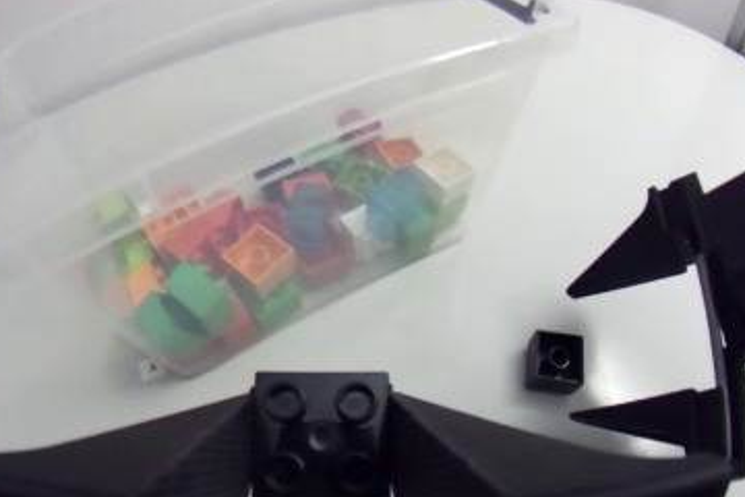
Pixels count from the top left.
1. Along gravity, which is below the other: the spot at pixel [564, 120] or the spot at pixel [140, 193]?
The spot at pixel [564, 120]
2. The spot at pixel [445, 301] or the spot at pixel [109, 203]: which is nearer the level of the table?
The spot at pixel [445, 301]
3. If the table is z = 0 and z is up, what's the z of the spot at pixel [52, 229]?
17.3 cm
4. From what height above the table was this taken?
26.5 cm
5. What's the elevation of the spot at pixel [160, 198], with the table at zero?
16.6 cm
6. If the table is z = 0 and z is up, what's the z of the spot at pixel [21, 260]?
16.8 cm
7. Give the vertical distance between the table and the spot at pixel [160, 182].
17.1 cm
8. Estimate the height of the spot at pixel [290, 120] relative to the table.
17.2 cm
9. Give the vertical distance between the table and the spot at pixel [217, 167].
16.8 cm
